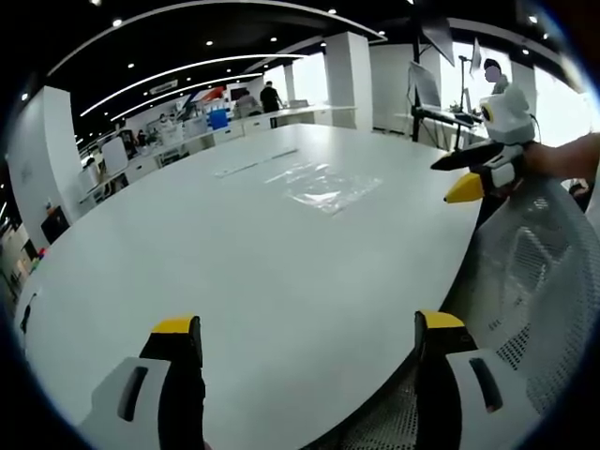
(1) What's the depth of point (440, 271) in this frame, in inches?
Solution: 7.8 inches.
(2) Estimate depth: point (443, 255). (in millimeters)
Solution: 216 millimeters.
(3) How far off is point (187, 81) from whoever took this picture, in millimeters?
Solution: 3493 millimeters.
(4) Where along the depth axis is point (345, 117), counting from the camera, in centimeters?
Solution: 323.5 centimeters.
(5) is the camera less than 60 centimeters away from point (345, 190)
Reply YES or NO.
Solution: YES.
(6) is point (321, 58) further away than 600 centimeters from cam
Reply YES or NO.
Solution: NO.
